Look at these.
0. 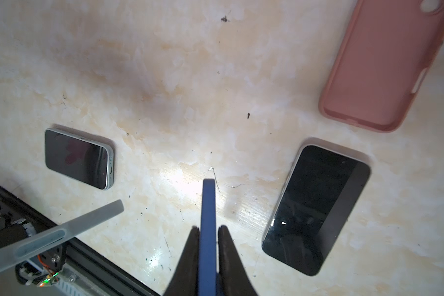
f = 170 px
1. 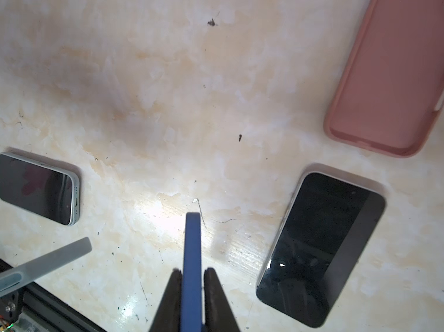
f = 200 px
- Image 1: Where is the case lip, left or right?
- left
